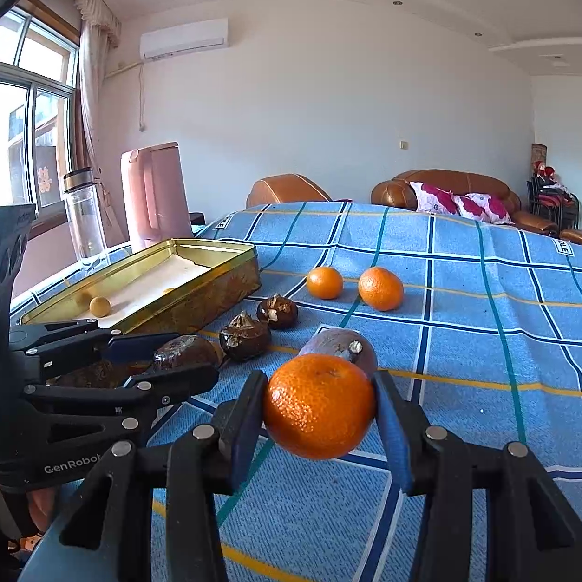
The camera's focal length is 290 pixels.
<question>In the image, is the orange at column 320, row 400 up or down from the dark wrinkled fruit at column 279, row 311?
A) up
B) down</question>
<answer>B</answer>
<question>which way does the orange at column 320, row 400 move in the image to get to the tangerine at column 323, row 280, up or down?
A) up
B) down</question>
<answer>A</answer>
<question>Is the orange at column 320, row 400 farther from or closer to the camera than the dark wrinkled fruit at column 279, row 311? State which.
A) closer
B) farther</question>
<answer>A</answer>
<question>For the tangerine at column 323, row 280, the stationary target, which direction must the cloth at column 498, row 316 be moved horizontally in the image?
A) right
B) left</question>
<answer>B</answer>
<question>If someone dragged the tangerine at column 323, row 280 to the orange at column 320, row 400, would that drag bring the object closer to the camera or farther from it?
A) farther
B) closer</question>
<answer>B</answer>
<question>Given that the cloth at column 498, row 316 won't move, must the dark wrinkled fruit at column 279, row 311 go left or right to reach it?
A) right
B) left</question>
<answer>A</answer>
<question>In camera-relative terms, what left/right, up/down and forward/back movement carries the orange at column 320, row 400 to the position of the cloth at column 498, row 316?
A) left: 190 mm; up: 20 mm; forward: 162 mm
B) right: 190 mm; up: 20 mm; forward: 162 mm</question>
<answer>B</answer>
